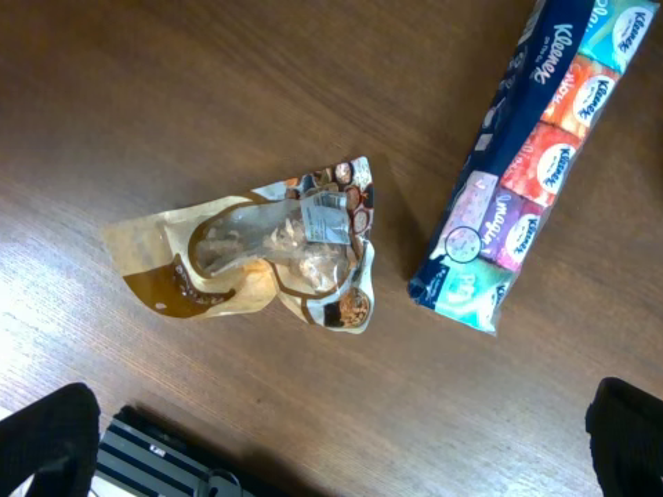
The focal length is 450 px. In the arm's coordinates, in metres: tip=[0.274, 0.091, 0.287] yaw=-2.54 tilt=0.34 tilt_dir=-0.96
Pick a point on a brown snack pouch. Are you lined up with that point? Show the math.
Brown snack pouch: at (270, 242)
Going straight down, the gripper lands at: (364, 254)
Gap right in the picture ≈ -0.075 m
Gap up in the picture ≈ 0.008 m
Picture right, in the arm's axes = (cos(yaw), sin(yaw)) = (cos(-2.54), sin(-2.54)) = (-0.824, -0.566)
Picture up, in the arm's axes = (-sin(yaw), cos(yaw)) = (0.566, -0.824)
Move = gap right × picture right + gap up × picture up = -0.075 × (-0.824, -0.566) + 0.008 × (0.566, -0.824) = (0.066, 0.036) m
New position = tip + move = (0.274, 0.091) + (0.066, 0.036) = (0.340, 0.127) m
Distance to move = √(0.066² + 0.036²) = 0.075 m
Lined up (within 0.02 m)? 0.075 ≥ 0.02, so no
